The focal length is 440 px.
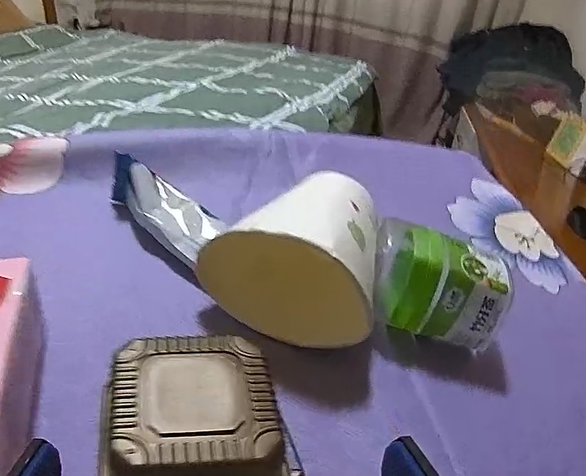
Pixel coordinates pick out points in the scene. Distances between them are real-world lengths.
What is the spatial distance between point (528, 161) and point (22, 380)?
157.3cm

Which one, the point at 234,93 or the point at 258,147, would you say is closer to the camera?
the point at 258,147

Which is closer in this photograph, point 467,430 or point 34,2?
point 467,430

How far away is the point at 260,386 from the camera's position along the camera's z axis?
14.8 centimetres

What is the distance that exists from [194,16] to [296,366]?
3.21 meters

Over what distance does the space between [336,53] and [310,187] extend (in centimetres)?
283.4

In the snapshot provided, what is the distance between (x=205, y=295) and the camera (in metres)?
0.23

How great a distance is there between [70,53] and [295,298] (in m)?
2.12

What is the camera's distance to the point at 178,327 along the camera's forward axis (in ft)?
0.66

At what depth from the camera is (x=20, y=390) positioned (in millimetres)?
131

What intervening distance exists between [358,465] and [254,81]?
137.3 cm

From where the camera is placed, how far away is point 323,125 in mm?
1128

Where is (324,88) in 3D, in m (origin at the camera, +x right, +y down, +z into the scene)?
(0.120, -0.511, 1.450)

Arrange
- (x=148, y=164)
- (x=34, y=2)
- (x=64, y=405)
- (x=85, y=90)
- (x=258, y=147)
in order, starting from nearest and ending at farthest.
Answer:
(x=64, y=405), (x=148, y=164), (x=258, y=147), (x=85, y=90), (x=34, y=2)

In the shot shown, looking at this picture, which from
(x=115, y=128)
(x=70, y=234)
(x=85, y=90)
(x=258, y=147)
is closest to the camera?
(x=70, y=234)

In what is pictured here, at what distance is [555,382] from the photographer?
8.64 inches

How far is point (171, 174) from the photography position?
325 mm

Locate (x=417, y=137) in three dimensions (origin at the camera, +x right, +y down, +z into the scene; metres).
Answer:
(0.843, -0.691, 2.841)

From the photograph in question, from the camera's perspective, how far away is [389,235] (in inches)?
8.62

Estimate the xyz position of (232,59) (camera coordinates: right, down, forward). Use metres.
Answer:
(-0.223, -0.757, 1.737)

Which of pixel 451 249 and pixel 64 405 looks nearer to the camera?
pixel 64 405

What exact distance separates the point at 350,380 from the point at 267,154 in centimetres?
21.7

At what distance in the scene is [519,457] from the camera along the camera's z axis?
171 millimetres
